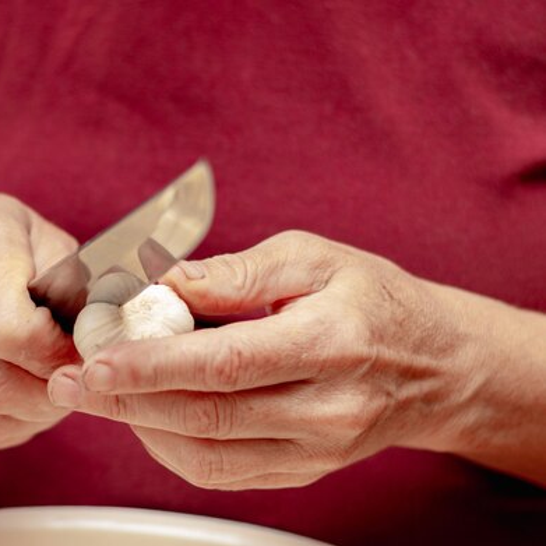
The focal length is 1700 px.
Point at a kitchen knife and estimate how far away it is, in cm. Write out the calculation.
Position in the image: (133, 245)
Endpoints: (42, 305), (214, 190)
Span in pixels = √((214 - 42)² + (305 - 190)²) = 207 px
Actual span ≈ 7.8 cm
Depth = focal length · actual span / span in pixels = 1700 · 7.8 / 207 = 64.1 cm
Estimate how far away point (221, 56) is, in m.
0.891
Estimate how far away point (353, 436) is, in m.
0.704
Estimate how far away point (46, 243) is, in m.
0.756
